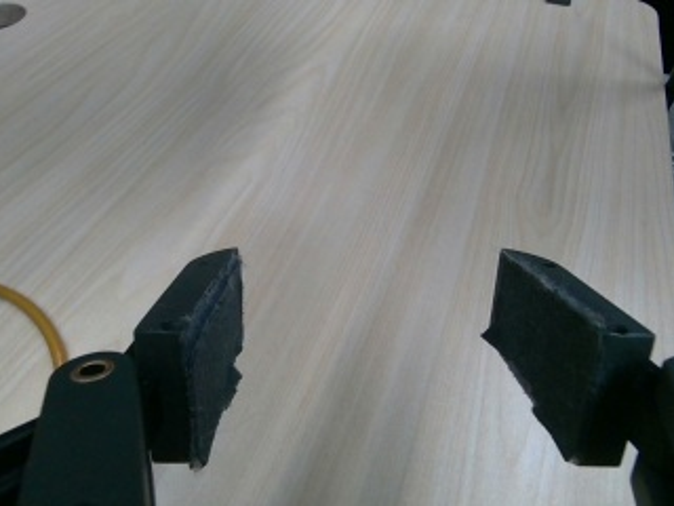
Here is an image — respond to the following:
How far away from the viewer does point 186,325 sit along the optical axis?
0.07m

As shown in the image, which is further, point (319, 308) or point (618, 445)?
point (319, 308)

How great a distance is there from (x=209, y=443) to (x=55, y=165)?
0.817 feet

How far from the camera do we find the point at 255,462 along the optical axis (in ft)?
0.56

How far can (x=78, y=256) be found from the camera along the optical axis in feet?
0.74

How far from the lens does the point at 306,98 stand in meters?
0.31

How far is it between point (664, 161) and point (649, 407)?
27.4cm

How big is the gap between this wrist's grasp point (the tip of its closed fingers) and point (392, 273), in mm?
114

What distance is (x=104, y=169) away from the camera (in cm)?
26.4

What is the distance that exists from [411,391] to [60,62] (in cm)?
33.9

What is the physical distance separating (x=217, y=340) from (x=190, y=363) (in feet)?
0.04

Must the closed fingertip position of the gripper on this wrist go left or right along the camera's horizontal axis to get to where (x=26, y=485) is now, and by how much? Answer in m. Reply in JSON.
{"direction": "left", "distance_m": 0.041}

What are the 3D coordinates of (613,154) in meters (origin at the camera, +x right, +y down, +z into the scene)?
(0.172, -0.061, 0.285)

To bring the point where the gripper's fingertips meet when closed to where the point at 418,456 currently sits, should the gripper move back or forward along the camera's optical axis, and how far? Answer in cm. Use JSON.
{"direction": "forward", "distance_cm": 6.1}

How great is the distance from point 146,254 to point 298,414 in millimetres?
113

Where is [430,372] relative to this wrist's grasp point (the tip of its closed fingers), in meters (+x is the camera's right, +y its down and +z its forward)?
(0.032, 0.043, 0.082)

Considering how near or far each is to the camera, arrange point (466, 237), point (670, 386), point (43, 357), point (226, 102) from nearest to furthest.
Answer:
point (670, 386) < point (43, 357) < point (466, 237) < point (226, 102)

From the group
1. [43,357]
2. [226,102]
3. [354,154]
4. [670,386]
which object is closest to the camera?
[670,386]

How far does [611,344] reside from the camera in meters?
0.07

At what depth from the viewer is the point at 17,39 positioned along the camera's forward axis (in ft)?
1.15

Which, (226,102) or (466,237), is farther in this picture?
(226,102)

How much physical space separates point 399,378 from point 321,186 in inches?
4.66

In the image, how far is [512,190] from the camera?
26.4 centimetres

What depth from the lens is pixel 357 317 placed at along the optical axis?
211 millimetres

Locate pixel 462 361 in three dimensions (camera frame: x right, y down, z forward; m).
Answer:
(0.054, 0.047, 0.199)

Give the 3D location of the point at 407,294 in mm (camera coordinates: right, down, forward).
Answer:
(34, 20, 219)
